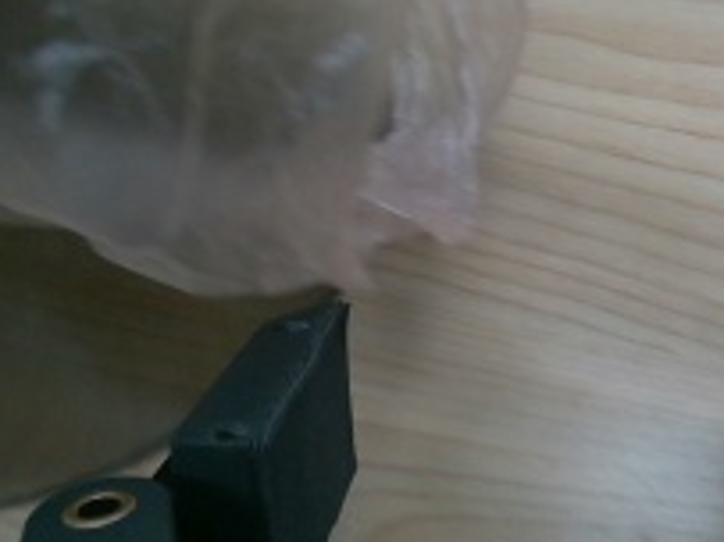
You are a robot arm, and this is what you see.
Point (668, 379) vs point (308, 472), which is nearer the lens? point (308, 472)
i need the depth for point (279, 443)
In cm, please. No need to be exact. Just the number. 7
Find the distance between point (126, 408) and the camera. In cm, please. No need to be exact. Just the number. 14
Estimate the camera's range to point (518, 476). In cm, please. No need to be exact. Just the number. 11
